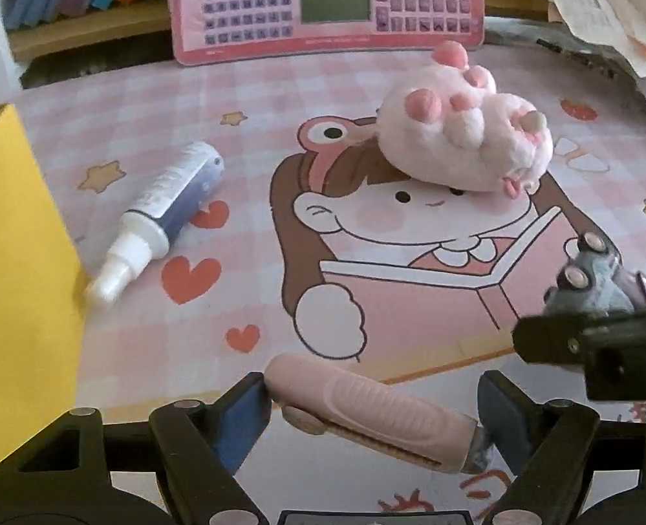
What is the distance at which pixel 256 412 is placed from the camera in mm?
131

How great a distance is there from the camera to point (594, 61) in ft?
1.507

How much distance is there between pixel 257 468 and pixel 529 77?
0.428 m

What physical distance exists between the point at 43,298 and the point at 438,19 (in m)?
0.435

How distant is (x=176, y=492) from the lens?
2.82 inches

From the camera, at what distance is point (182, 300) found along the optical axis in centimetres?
24.8

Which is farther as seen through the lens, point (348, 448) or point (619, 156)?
point (619, 156)

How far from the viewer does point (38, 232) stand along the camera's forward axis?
19.2 cm

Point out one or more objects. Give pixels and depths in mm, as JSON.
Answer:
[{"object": "pink oblong plastic case", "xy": [376, 416], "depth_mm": 129}]

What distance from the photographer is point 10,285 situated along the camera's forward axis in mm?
164

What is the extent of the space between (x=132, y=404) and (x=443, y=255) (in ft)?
0.599

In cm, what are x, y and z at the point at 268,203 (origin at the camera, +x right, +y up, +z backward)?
(-3.4, 3.6, -29.7)

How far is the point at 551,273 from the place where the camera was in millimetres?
257

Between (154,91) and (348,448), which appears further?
(154,91)

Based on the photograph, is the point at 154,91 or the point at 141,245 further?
the point at 154,91

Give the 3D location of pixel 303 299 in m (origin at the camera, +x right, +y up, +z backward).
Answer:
(-0.010, -0.019, -0.248)

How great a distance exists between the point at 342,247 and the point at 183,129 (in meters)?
0.174

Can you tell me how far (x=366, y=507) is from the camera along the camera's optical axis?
17.7 centimetres
